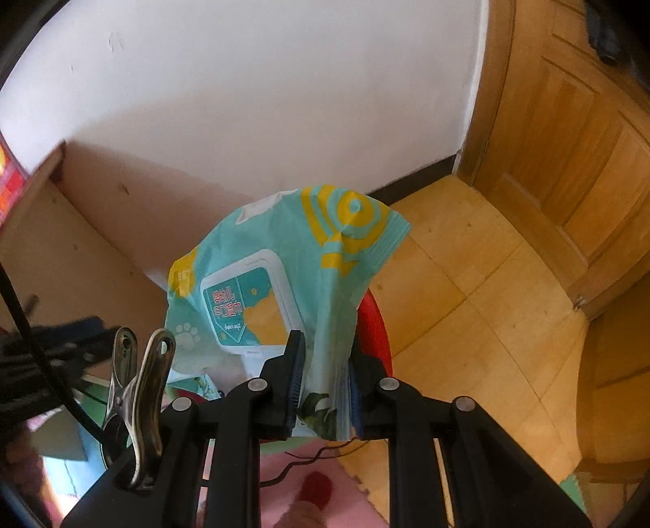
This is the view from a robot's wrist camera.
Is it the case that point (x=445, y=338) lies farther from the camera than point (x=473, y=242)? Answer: no
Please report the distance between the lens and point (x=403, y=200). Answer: 102.0 cm
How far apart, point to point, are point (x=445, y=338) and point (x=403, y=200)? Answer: 60.6 cm
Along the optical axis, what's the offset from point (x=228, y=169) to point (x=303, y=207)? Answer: -41.5 cm
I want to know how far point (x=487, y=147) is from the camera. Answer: 81.7 cm
